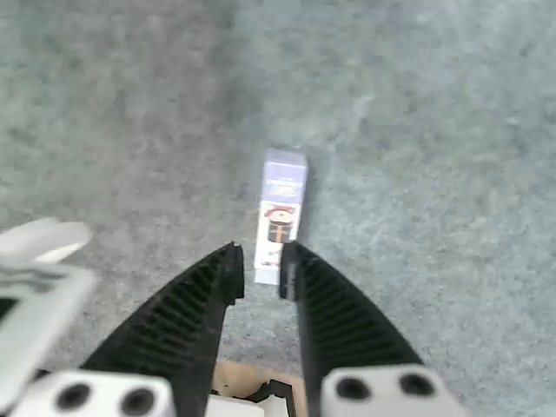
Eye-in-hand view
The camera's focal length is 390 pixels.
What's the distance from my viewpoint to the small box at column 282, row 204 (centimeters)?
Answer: about 16.0 cm
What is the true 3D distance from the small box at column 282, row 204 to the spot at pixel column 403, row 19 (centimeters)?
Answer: about 7.9 cm
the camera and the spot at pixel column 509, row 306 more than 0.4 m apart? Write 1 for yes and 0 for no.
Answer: 0
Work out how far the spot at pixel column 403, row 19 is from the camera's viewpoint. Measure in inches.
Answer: about 5.4 in
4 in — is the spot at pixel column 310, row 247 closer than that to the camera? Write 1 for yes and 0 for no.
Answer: 0
